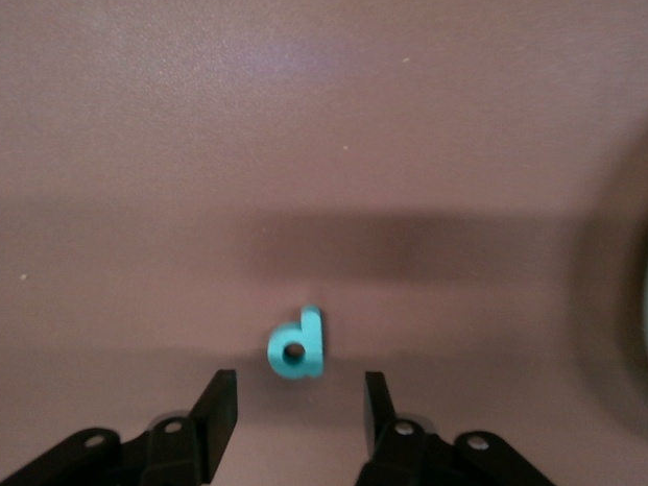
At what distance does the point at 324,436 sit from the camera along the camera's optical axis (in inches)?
7.72

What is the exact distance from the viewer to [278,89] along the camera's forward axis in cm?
16.0

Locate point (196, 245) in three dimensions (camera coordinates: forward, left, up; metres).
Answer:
(0.174, 0.055, -0.001)

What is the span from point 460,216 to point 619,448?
14.6 centimetres

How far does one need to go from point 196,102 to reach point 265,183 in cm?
4.1

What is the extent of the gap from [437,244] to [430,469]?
9.4 centimetres

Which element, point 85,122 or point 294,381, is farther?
point 294,381

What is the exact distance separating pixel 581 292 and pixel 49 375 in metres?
0.25

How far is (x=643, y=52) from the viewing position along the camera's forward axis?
6.15 inches

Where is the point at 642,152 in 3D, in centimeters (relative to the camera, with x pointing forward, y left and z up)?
(16.4, -13.2, 3.7)

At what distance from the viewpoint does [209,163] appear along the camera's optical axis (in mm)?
166

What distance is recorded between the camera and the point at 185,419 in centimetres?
12.0

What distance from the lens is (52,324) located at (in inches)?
7.19

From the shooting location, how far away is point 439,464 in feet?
0.34

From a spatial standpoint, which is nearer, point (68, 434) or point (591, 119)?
point (591, 119)

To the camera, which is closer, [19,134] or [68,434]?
[19,134]

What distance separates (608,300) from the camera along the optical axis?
17.8 centimetres

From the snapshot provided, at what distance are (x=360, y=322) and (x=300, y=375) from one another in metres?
0.04

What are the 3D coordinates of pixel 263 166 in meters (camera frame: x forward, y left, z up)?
(0.167, 0.025, 0.032)

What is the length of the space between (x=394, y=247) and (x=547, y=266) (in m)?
0.07

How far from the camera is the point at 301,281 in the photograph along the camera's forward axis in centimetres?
17.8
